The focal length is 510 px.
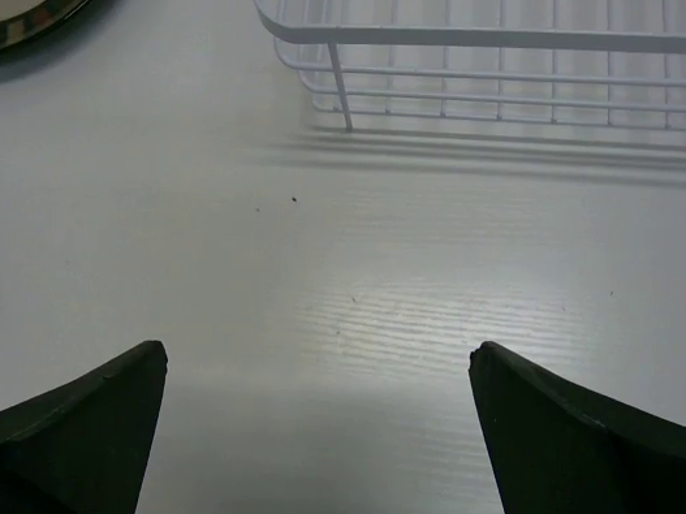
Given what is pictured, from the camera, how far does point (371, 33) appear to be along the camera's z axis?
21.5cm

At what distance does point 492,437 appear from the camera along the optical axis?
12.9 cm

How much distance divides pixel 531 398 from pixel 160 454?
224mm

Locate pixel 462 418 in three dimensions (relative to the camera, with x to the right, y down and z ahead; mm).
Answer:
(62, 84, 266)

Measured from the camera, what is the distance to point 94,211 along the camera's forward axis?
0.298 m

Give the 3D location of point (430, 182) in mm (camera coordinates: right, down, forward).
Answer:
(49, -42, 294)

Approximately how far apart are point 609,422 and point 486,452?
19.3 cm

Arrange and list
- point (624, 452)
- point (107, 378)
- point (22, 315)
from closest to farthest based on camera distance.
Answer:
point (624, 452) < point (107, 378) < point (22, 315)

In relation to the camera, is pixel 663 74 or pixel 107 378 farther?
pixel 663 74

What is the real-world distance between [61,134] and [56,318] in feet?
0.371

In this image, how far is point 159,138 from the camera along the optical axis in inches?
12.05

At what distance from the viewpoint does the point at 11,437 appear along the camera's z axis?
7.7 centimetres

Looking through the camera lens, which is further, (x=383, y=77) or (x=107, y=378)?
(x=383, y=77)

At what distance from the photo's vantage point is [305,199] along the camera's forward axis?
0.295 m

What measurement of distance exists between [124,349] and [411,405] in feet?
0.528

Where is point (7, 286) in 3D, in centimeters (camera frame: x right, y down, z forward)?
(-19.6, 1.7, 28.9)

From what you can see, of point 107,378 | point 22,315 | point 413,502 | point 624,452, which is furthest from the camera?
point 22,315

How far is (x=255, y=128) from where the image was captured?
305mm

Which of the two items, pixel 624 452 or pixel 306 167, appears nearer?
pixel 624 452

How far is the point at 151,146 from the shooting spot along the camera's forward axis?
30.5 cm

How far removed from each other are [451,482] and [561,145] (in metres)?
0.195

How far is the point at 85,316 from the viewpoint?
28.4cm

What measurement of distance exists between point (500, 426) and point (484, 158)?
0.202 meters
